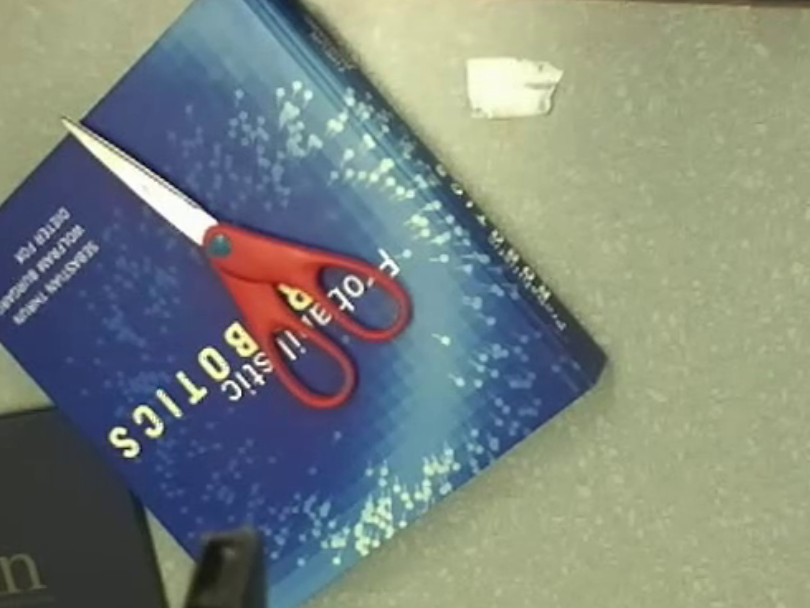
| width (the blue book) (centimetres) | 24 |
